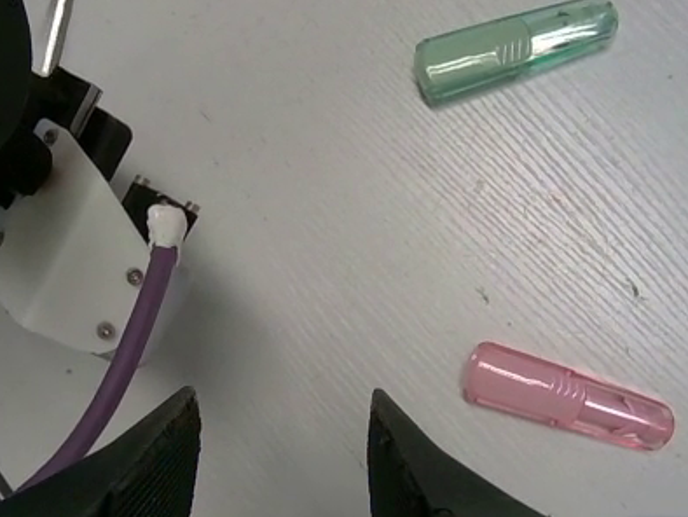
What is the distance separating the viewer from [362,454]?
307mm

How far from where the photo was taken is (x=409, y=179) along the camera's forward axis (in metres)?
0.319

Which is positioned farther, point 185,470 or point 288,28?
point 288,28

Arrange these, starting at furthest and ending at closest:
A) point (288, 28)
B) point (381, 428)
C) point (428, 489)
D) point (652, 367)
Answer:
point (288, 28), point (652, 367), point (381, 428), point (428, 489)

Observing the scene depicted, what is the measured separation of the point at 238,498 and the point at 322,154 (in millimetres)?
169

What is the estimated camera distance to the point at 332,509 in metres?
0.307

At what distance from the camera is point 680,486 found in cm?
27.9

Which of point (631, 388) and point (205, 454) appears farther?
point (205, 454)

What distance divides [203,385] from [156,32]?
0.593 feet

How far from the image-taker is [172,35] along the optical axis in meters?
0.354

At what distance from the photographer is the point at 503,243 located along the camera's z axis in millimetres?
307

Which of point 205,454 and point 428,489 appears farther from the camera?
point 205,454

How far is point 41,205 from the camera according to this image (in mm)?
219

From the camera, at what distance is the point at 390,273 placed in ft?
1.035

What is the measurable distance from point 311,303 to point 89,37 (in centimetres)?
18.6

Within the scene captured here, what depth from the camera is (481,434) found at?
0.977 ft

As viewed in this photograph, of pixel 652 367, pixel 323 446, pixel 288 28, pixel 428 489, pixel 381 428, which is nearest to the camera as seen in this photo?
pixel 428 489

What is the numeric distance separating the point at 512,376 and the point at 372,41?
167mm

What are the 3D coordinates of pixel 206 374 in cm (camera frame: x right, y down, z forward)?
(-6.7, 5.7, 32.8)

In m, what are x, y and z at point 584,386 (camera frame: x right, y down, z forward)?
(0.100, 0.054, 0.285)

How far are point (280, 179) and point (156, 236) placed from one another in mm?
130

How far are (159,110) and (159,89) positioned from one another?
1.1 cm

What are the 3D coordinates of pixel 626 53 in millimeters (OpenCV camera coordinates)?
(120, -87, 307)
